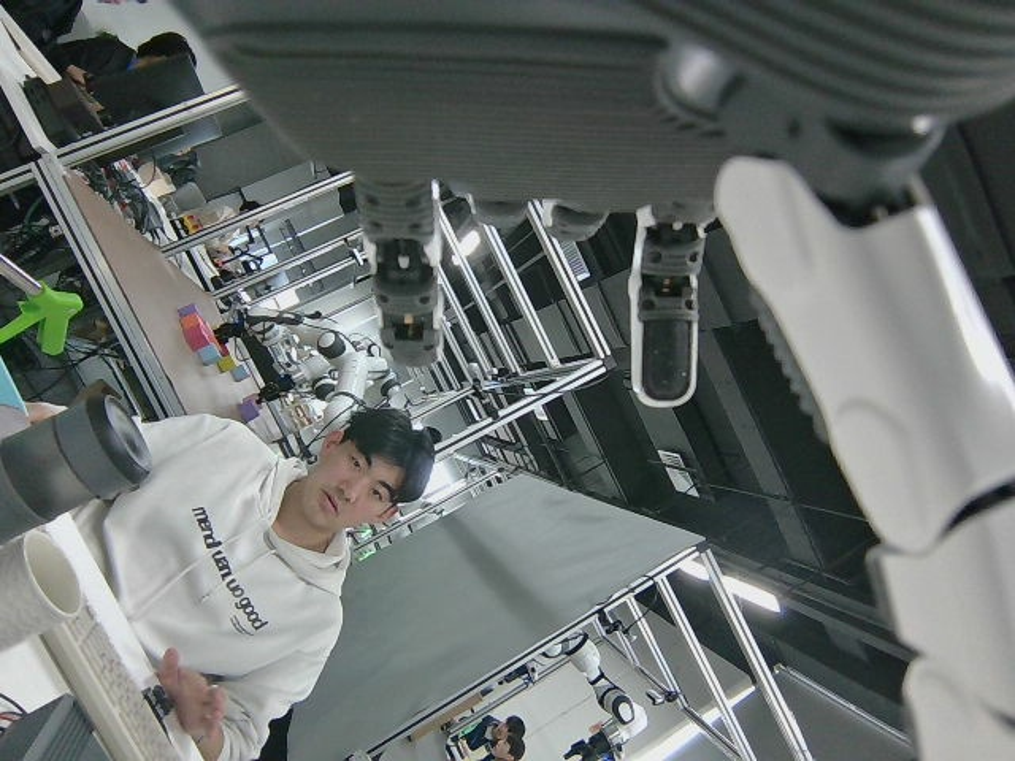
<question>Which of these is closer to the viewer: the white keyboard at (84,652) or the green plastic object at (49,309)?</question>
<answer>the white keyboard</answer>
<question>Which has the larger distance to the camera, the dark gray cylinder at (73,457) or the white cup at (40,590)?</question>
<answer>the white cup</answer>
